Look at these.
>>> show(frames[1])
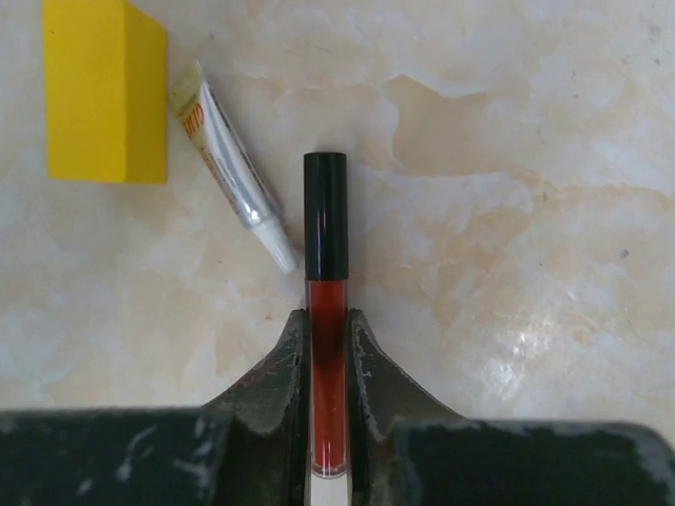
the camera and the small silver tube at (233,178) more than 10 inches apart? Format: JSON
{"value": false}
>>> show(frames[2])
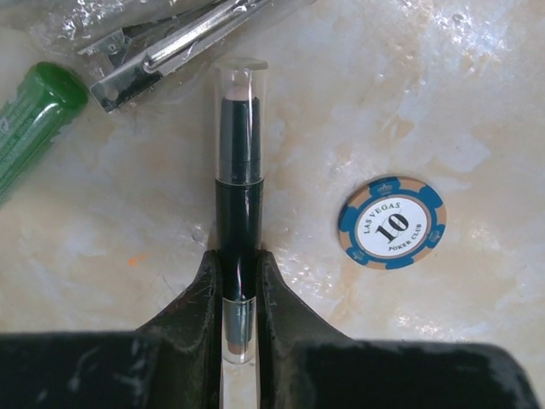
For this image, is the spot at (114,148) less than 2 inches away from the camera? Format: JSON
{"value": false}
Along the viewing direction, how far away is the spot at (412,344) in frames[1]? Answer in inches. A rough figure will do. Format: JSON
{"value_in": 6}
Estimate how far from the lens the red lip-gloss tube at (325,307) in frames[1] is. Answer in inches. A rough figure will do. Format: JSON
{"value_in": 5}
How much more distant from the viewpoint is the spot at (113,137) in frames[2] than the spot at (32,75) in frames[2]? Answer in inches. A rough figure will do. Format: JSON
{"value_in": 1}
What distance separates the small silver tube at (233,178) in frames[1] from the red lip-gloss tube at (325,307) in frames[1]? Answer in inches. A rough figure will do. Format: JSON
{"value_in": 2}
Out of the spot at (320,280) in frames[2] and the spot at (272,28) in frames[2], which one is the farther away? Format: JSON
{"value": "spot at (320,280) in frames[2]"}
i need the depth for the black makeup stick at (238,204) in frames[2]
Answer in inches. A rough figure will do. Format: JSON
{"value_in": 5}
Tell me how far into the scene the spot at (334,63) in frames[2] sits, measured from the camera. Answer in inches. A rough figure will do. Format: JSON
{"value_in": 5}
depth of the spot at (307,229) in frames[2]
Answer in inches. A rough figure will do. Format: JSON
{"value_in": 6}
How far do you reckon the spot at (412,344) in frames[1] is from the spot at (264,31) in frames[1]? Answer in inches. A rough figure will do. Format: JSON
{"value_in": 4}
